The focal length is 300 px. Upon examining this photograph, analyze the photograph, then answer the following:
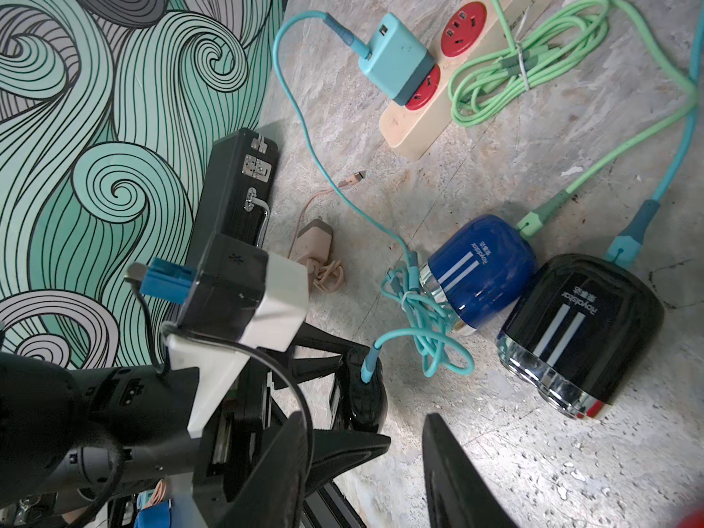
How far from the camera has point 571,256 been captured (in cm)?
15.2

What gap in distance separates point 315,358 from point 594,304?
0.591 feet

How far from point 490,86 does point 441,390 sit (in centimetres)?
21.4

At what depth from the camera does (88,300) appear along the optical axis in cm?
54.8

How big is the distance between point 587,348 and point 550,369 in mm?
19

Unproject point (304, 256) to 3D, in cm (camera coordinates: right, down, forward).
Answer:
(-5.1, -0.8, 32.8)

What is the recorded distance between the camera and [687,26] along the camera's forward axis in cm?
14.8

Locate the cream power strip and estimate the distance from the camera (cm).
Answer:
[416, 123], 24.4 cm

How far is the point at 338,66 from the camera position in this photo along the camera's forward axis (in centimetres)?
40.6

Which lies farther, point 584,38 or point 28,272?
point 28,272

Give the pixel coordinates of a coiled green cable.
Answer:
(521, 69)

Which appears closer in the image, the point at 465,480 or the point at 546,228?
the point at 465,480

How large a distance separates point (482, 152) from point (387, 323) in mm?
152

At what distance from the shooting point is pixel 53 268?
511 millimetres

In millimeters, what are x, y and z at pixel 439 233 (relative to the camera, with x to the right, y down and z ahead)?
(72, -23, 239)

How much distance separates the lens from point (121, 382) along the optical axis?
6.46 inches

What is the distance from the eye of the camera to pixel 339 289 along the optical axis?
32.6 centimetres

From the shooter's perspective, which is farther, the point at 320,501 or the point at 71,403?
the point at 320,501

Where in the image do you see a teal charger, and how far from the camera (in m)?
[396,59], 0.220 m

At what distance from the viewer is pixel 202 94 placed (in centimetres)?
59.6
